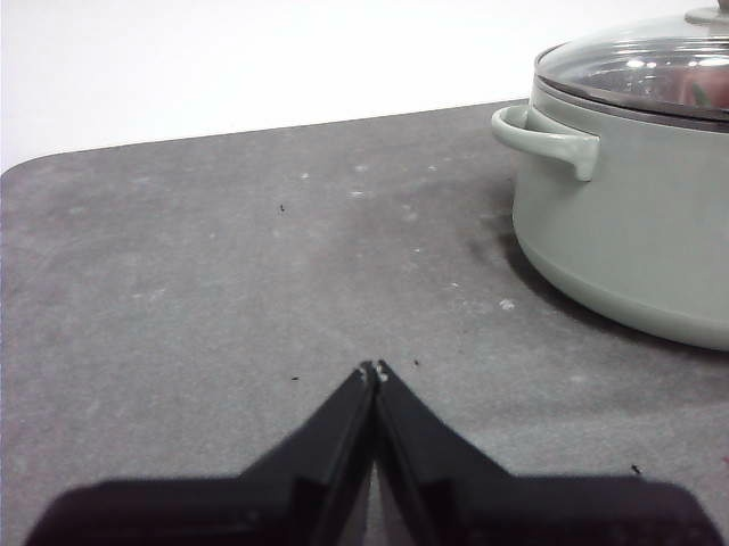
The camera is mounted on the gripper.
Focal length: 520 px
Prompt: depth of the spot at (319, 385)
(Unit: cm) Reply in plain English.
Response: From where the picture was taken, the spot at (319, 385) is about 29.7 centimetres away.

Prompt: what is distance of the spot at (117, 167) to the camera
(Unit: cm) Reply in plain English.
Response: The camera sees the spot at (117, 167) at a depth of 63.6 centimetres.

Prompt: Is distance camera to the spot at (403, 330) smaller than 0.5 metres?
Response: yep

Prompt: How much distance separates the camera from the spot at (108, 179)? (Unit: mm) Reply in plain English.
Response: Looking through the camera, the spot at (108, 179) is about 606 millimetres away.

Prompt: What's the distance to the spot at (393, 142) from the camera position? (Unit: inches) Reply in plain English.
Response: Seen from the camera, the spot at (393, 142) lies at a depth of 25.8 inches.

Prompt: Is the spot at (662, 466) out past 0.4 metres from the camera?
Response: nope

